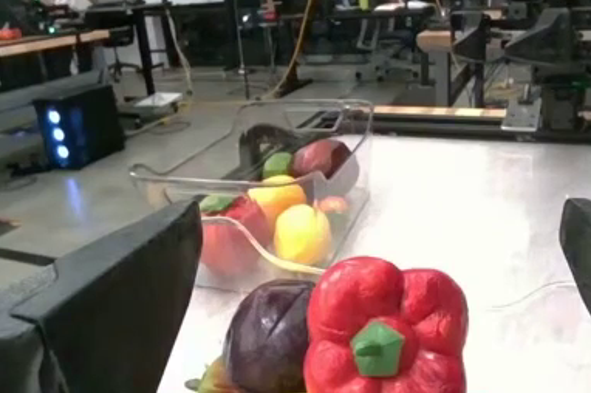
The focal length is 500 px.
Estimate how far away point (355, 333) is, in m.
0.198
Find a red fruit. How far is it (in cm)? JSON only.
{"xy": [229, 254], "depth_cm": 41.7}
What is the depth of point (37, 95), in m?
3.086
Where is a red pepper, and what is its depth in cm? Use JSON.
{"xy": [387, 313], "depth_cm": 20.0}
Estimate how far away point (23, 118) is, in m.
3.205
